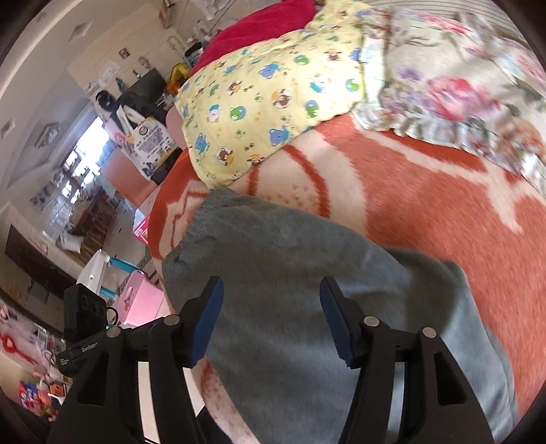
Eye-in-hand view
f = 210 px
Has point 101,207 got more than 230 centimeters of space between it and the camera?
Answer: yes
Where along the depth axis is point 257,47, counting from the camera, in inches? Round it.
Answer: ~13 inches
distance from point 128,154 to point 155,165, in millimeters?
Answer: ~252 millimeters
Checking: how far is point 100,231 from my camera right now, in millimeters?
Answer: ~3317 millimeters
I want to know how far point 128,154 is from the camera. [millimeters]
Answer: ~1196 millimeters
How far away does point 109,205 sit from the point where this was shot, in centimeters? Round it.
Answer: ~358 centimeters
